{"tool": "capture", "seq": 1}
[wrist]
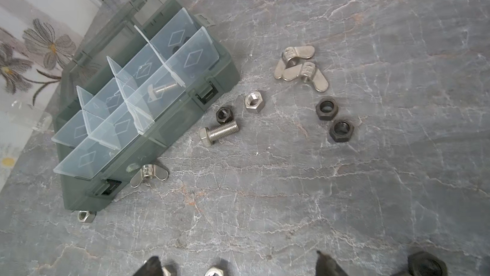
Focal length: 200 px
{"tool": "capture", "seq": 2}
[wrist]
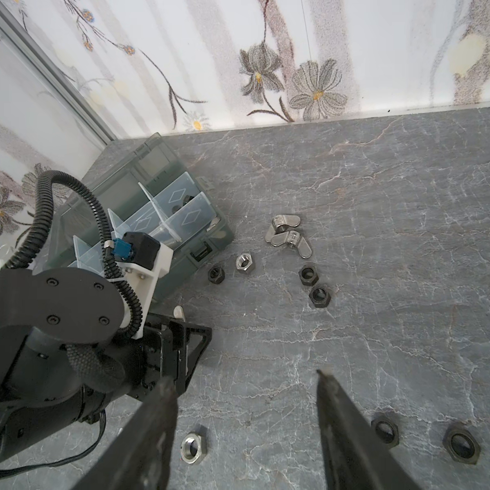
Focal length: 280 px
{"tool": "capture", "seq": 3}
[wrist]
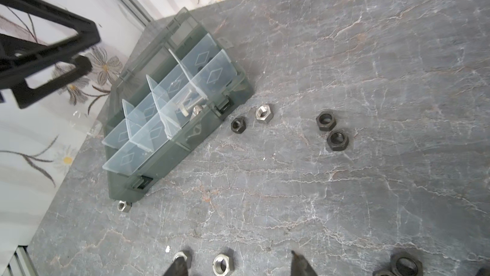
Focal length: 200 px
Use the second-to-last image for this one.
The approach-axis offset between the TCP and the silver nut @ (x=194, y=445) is 11 centimetres.
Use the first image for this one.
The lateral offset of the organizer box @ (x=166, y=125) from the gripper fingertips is 9 centimetres left.
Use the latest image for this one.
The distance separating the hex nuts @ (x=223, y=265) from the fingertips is 19 centimetres.
